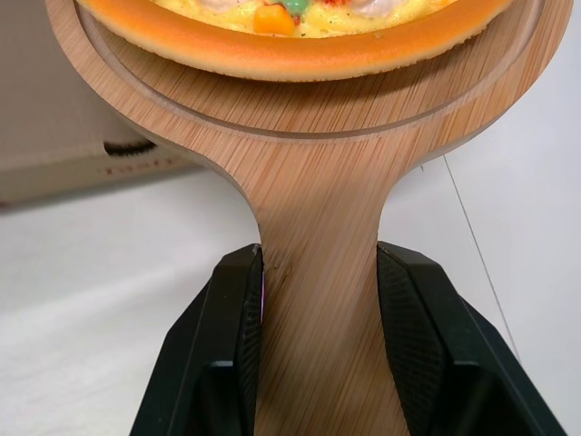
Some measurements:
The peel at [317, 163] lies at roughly 0.10 metres from the camera.
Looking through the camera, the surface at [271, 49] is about 0.09 metres away.
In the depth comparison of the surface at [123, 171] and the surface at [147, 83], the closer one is the surface at [147, 83].
